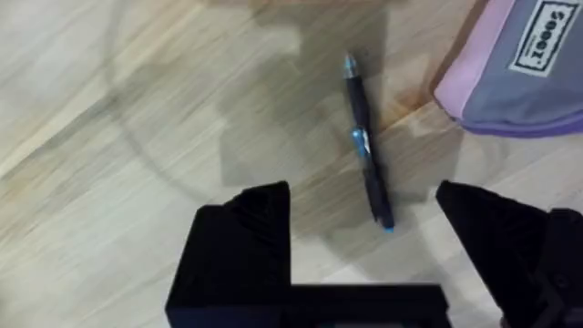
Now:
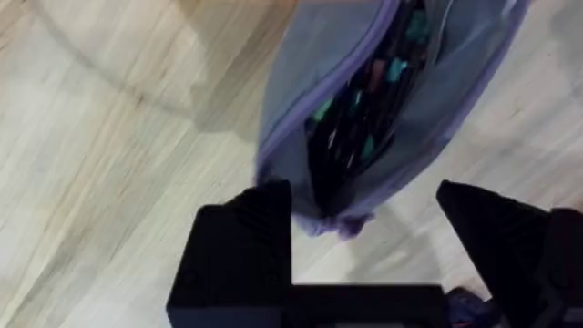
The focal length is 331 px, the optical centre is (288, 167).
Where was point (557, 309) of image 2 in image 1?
on the gripper
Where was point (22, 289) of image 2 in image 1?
[53, 124]
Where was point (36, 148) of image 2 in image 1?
out of view
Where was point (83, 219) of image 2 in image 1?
[182, 41]
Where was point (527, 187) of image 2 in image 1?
out of view
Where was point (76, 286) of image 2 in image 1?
[121, 146]
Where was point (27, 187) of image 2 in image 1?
out of view
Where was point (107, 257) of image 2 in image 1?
[181, 114]
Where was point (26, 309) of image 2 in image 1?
[43, 159]
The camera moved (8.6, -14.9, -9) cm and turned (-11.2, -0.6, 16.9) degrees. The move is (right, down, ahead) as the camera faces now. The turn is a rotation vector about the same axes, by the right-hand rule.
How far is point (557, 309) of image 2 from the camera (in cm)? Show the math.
Same point in image 1: it moves with the camera, so can't triangulate
Depth ~ 11.9 cm
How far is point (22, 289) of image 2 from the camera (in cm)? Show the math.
Same point in image 1: (53, 124)
Lens distortion: small
Corrected for the turn = (53, 124) rotated by (11.2, 0.6, -16.9) degrees = (41, 130)
Shift in y = 130 - 289 = -159 px
Pixels from centre = 130 - 167 = -37 px
Depth = (focal length * move down - pixels from centre * move ahead) / shift = (331 * (-14.9) - (-37) * (-9)) / (-159) = (-4931.9 - 333) / (-159) = -5264.9 / (-159) = 33.1 cm
